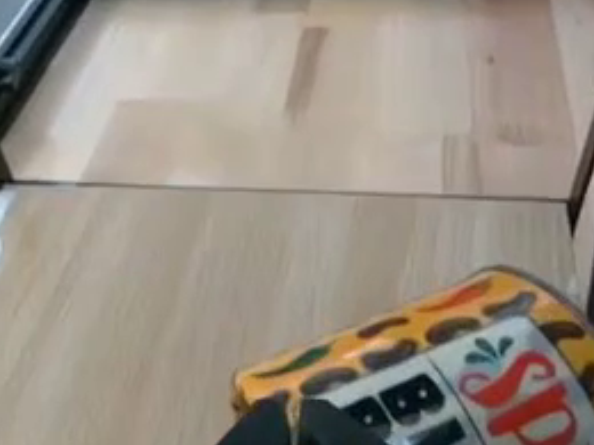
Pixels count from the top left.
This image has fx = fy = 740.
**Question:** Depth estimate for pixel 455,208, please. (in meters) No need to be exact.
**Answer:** I'd estimate 0.24 m.

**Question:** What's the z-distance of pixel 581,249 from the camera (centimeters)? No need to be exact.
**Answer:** Pixel 581,249 sits about 29 cm away.

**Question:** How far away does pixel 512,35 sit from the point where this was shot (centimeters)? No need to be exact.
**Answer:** Roughly 40 cm.

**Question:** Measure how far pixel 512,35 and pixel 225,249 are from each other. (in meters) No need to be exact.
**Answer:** About 0.23 m, straight-line.

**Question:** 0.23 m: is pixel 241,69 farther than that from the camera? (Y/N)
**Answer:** Y

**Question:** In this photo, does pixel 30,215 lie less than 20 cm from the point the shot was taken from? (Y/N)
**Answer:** N

